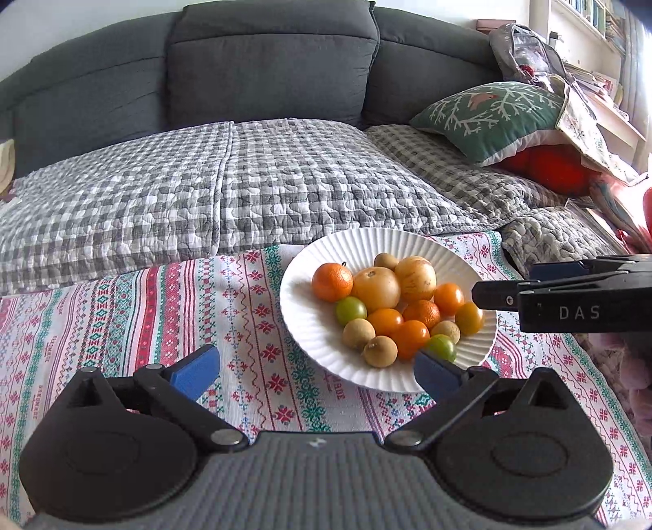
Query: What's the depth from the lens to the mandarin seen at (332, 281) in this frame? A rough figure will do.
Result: 28 cm
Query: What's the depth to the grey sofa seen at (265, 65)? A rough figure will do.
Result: 64 cm
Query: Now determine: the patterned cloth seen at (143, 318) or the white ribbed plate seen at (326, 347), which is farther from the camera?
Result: the patterned cloth
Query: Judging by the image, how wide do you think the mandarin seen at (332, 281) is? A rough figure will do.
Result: 4 cm
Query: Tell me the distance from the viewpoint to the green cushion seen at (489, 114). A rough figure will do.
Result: 45 cm
